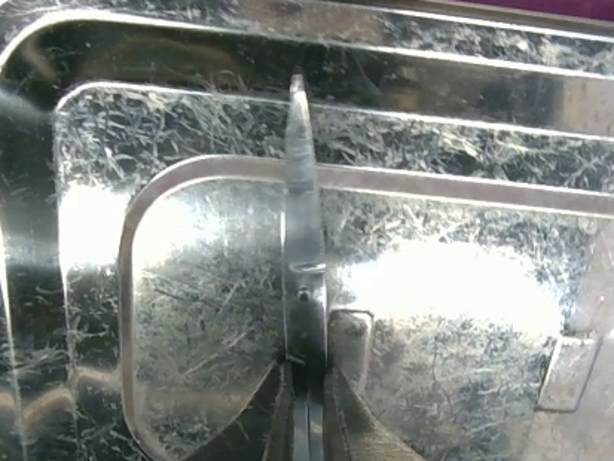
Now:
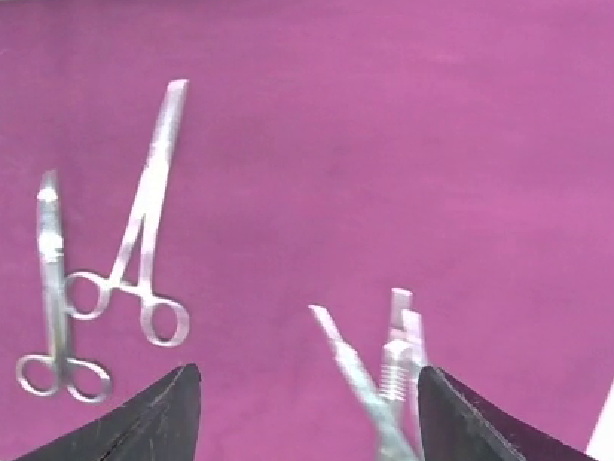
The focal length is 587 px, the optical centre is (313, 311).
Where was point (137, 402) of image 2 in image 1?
on the gripper
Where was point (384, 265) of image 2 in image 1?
out of view
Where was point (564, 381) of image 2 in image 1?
out of view
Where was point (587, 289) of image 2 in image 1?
out of view
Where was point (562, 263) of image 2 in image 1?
out of view
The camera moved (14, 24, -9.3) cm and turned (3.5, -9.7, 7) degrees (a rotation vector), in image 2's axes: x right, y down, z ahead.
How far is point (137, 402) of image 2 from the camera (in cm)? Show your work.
Match in image 1: it moves with the camera, so can't triangulate
Depth by eye: about 11.7 cm
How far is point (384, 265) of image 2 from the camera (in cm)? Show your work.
Match in image 1: out of view, so can't triangulate
Depth by eye: about 31.1 cm
